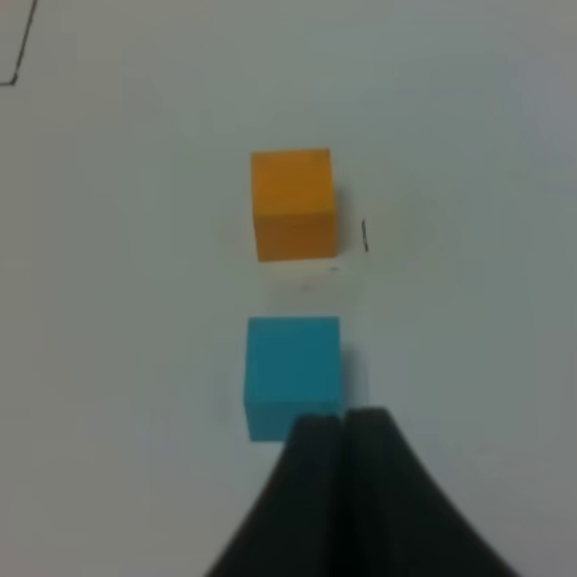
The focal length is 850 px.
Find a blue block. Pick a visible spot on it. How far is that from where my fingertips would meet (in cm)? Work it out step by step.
Where the fingertips would meet: pixel (333, 461), depth ≈ 12.0 cm
Blue block: pixel (292, 350), depth ≈ 36.4 cm
Ahead = object depth − fingertip depth = 36.4 − 12.0 = 24.4 cm
Right of the fingertips ≈ -0.8 cm
Down from the fingertips ≈ 1.6 cm
Total distance = √(ahead² + right² + down²) = √(24.4² + (-0.8)² + 1.6²) = 24.5 cm
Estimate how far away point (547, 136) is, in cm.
47.6
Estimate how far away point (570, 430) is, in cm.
36.9
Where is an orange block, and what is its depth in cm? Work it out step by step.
Location: (295, 214)
Opposite edges: (291, 150), (297, 258)
Size in pixels = √((297 − 291)² + (258 − 150)²) = 108 px
True size ≈ 5.4 cm
Depth = focal length × true size ÷ size in pixels = 850 × 5.4 ÷ 108 = 42.5 cm
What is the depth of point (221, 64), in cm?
51.9
